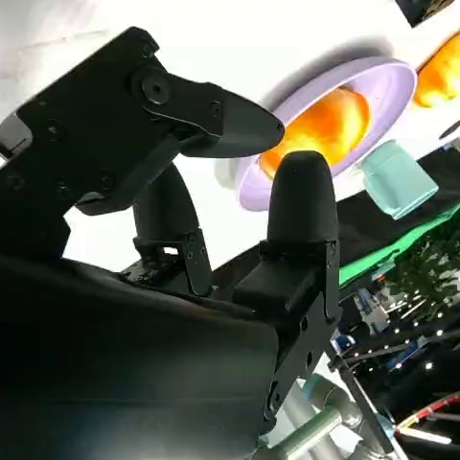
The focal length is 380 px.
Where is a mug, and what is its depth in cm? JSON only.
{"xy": [400, 182], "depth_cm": 52.0}
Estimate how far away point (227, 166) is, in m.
0.32
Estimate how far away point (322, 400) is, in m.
1.34
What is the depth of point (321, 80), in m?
0.26
